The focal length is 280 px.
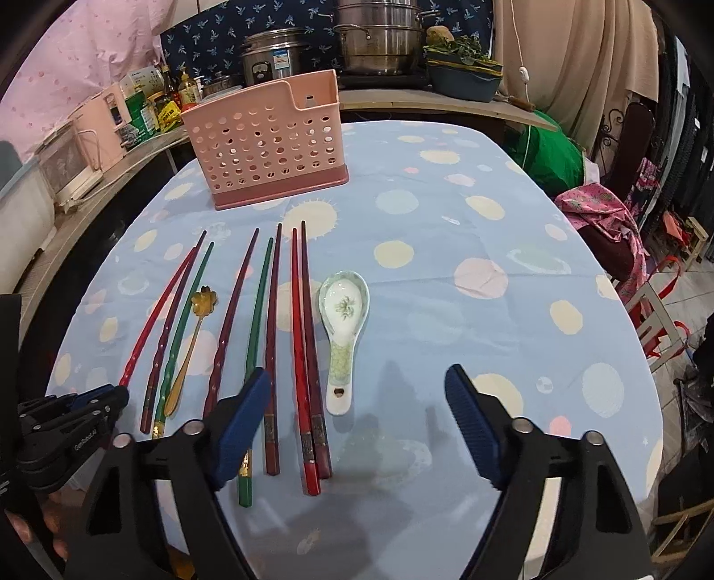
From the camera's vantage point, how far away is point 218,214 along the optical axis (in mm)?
319

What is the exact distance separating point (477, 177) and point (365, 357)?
0.297 m

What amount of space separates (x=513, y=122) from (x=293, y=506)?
40.92 inches

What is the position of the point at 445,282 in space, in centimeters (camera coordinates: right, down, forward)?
(7.0, -1.4, 21.8)

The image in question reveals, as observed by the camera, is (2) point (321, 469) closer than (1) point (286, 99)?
Yes

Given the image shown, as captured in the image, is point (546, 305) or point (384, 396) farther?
point (546, 305)

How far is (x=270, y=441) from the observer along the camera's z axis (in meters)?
0.149

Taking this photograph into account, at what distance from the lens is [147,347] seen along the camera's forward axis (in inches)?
7.88

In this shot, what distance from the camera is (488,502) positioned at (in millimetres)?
117

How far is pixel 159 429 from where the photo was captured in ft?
0.498

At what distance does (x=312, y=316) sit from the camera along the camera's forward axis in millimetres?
207

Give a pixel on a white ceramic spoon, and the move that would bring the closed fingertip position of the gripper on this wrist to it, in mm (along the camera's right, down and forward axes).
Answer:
(343, 321), offset (-12, -21, 70)

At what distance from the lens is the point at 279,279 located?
0.774ft

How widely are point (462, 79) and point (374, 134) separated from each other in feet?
1.322

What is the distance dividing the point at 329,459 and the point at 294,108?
31.8 centimetres

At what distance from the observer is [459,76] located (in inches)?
20.90

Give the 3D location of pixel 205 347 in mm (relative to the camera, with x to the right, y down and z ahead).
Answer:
(-124, 38, 198)

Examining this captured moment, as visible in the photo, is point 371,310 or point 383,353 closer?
point 383,353
